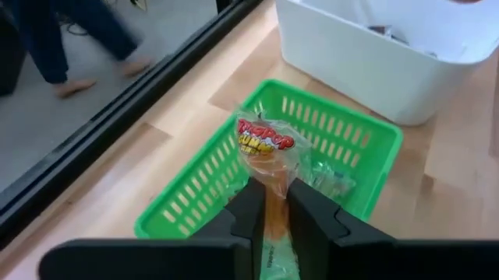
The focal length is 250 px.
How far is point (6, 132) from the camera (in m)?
1.467
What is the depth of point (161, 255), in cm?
3.5
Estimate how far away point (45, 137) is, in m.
1.423
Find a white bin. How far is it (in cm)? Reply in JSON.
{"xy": [366, 65], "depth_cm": 22.1}
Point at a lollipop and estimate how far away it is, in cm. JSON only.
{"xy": [265, 148], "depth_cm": 9.7}
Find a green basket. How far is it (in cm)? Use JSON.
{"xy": [196, 204], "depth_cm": 18.4}
